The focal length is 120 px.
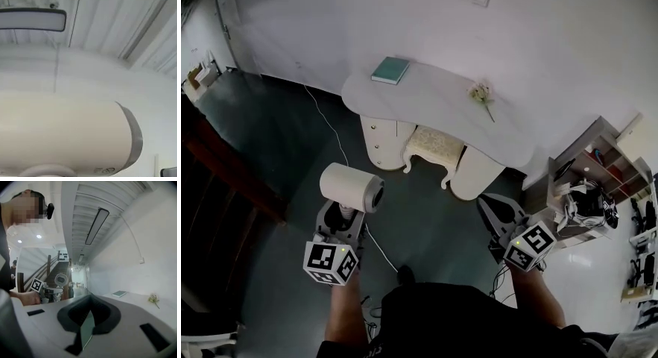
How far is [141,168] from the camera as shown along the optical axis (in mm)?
1250

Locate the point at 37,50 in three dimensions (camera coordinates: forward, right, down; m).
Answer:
(1.651, -0.645, -0.539)

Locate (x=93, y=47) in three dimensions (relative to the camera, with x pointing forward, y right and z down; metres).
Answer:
(1.881, 0.088, -0.573)

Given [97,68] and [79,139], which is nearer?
[79,139]

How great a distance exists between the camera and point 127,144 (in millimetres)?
95

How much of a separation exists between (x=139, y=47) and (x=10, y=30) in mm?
1667

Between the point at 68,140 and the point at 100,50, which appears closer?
the point at 68,140

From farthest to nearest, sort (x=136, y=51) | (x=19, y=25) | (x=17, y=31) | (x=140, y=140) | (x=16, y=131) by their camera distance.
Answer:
(x=136, y=51) > (x=17, y=31) > (x=19, y=25) > (x=140, y=140) > (x=16, y=131)

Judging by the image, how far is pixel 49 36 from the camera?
1635 millimetres

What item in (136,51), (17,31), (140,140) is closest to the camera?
(140,140)

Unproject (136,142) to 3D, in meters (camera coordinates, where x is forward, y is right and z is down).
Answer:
(0.101, 0.042, 0.042)

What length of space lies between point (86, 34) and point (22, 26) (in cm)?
82.7

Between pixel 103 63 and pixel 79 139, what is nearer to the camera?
pixel 79 139

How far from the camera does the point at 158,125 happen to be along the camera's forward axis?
1636 mm

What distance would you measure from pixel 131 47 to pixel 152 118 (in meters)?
0.982

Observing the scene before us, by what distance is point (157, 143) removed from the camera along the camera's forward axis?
1493 millimetres

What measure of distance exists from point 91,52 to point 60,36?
47.9 centimetres

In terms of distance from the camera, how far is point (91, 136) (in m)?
0.086

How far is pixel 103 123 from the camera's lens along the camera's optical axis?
9.4 centimetres

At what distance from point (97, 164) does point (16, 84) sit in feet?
4.762

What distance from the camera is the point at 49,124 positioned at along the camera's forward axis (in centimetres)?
8.1

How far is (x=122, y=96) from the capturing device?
165.6cm

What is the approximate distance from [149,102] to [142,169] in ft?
2.887
